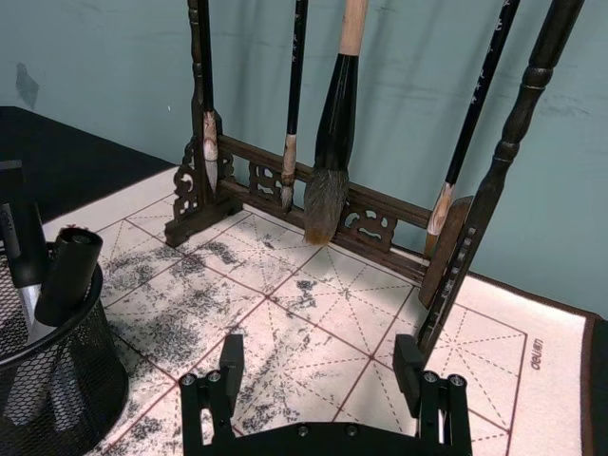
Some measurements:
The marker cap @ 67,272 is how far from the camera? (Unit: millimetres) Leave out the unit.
168
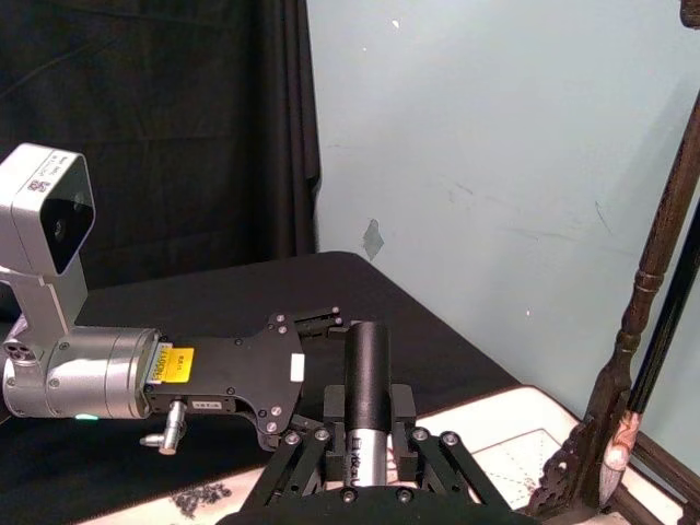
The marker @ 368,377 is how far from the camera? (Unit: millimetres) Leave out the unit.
152
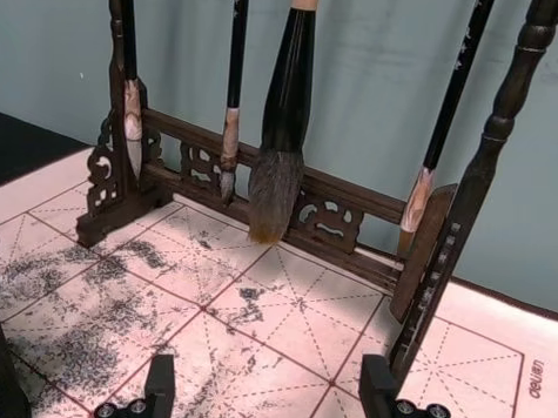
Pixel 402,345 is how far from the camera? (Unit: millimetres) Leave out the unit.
262
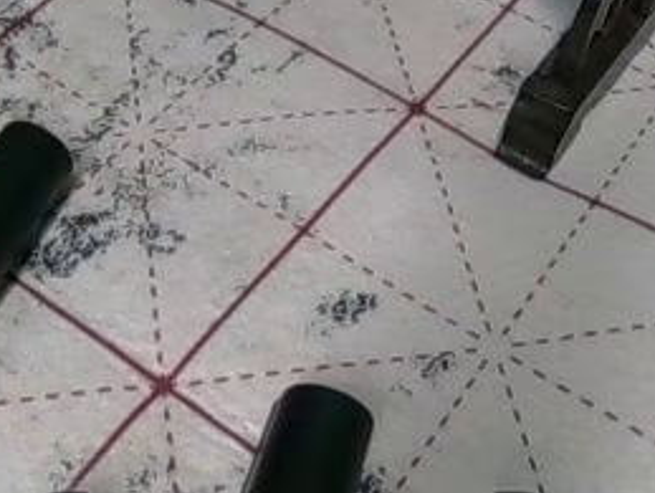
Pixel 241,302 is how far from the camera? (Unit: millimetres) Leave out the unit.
216
